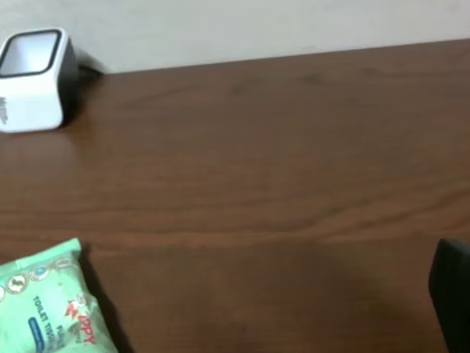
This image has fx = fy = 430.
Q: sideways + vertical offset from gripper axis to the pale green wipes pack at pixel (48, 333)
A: 9.0 cm left, then 13.6 cm down
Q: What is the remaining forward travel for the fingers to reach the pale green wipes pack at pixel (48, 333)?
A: about 9.9 cm
